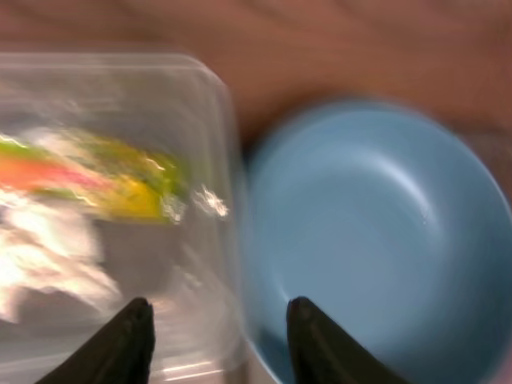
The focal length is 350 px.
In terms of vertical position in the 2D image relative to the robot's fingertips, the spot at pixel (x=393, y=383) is further down.
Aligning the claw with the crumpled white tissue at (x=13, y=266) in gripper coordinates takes 12 cm to the left and 5 cm down.
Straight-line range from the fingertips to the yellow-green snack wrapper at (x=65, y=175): 15 cm.
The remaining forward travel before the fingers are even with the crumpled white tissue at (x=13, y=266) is 9 cm.
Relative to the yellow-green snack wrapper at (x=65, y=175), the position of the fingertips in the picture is lower.
